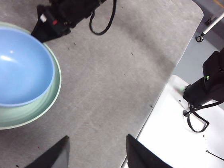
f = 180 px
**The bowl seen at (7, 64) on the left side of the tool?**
yes

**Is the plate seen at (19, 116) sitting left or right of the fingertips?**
left

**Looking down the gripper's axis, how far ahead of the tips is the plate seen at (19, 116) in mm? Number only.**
161

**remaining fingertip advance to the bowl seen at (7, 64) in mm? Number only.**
215

